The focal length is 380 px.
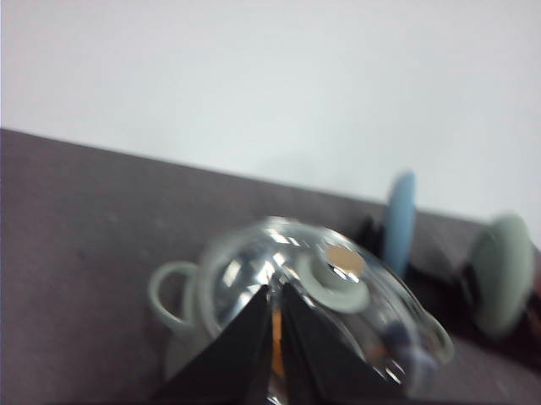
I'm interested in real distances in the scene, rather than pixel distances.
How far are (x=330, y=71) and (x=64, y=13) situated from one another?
45.0 cm

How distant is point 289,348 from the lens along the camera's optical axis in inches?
3.49

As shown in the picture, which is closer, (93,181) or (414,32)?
(93,181)

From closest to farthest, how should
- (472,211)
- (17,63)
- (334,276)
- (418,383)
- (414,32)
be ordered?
1. (334,276)
2. (418,383)
3. (17,63)
4. (414,32)
5. (472,211)

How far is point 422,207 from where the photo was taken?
1.010m

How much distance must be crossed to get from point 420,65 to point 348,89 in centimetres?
15.0

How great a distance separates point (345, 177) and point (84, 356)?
0.646 m

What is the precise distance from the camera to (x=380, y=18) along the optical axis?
27.37 inches

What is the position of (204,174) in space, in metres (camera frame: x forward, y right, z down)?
(0.770, -0.154, -0.056)

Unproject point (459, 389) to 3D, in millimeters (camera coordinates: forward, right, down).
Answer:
(530, 244, 258)

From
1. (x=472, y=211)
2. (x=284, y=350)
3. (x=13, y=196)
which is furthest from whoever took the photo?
(x=472, y=211)

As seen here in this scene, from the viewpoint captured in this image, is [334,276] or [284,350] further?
[334,276]

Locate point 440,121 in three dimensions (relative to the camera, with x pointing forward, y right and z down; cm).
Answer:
(85.4, 35.3, -17.9)

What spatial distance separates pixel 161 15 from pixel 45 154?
299mm

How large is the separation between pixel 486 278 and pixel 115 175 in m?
0.627

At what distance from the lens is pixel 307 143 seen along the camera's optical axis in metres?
0.814

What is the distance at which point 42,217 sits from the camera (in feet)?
1.728

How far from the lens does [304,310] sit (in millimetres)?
89

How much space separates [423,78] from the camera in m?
0.784

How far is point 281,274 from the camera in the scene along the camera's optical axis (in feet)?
1.471

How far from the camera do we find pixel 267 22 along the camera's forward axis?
657 mm

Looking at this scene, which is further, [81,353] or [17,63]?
[17,63]

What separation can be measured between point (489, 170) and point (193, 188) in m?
0.742
